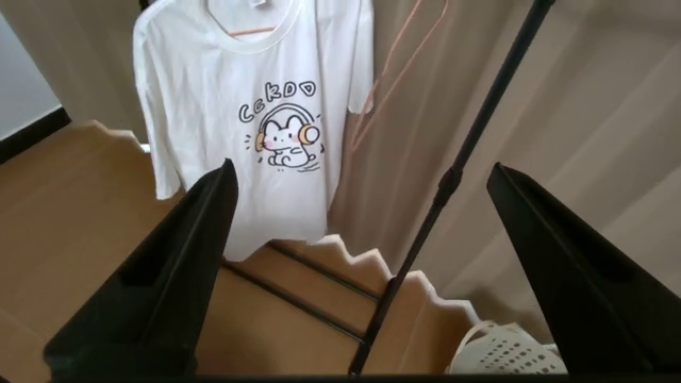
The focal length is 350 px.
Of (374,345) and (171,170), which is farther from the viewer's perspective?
(374,345)

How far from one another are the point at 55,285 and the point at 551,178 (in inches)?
63.09

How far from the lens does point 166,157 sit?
611 millimetres

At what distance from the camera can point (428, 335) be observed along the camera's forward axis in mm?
1238

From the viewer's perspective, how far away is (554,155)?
695 millimetres

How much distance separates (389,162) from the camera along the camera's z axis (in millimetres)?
957

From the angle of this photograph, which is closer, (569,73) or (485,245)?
(569,73)

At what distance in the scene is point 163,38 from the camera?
486mm

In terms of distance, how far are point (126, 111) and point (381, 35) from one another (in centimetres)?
131.7

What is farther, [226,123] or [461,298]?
[461,298]

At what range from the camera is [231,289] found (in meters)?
1.275

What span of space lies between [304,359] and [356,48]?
981 millimetres

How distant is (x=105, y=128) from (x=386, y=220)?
1518 millimetres

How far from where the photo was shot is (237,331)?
46.47 inches

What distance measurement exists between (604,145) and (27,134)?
86.25 inches

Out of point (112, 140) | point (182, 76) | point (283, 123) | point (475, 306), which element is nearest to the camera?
point (182, 76)

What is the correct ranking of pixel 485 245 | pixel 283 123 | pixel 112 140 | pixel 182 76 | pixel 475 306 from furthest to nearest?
1. pixel 112 140
2. pixel 475 306
3. pixel 485 245
4. pixel 283 123
5. pixel 182 76

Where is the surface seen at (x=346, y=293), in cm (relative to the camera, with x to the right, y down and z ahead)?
(2.8, 38.3, 131.4)

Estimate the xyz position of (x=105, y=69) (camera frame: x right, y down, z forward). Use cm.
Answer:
(-91.0, -48.3, 131.0)

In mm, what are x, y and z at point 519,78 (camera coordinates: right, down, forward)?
(333, -212, 623)

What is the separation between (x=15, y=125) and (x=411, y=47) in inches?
71.74

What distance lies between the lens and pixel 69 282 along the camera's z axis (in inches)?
48.28

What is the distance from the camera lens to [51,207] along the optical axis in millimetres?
1418
